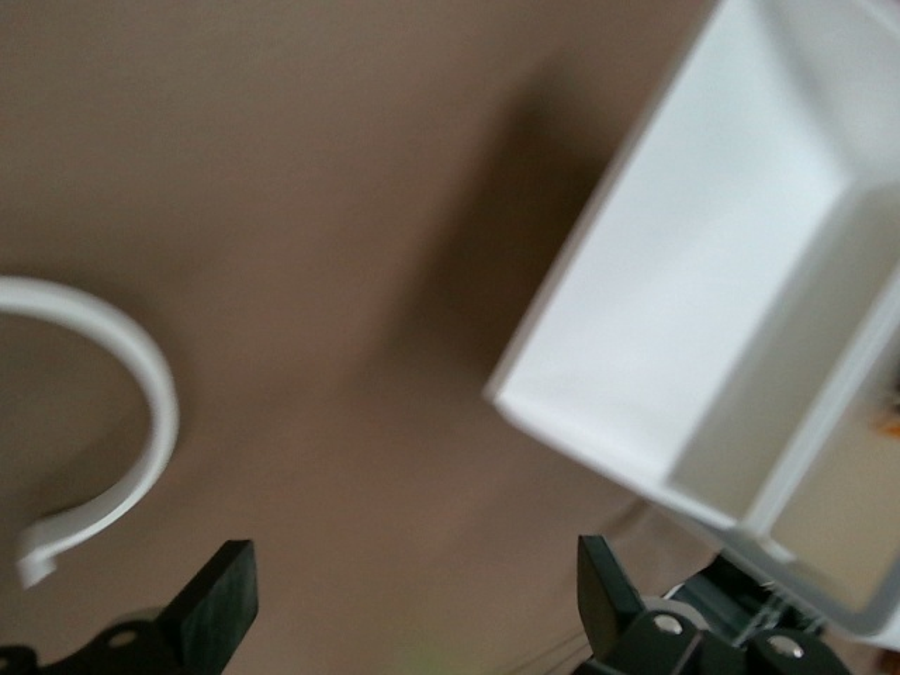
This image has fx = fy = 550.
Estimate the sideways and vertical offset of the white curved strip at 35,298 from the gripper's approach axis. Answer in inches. 8.1 inches to the left / 2.9 inches up.
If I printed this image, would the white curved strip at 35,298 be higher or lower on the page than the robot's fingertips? Higher.
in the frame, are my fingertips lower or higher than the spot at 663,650 Higher.
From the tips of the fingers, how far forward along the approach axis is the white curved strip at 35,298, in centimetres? Approximately 11.9 centimetres.
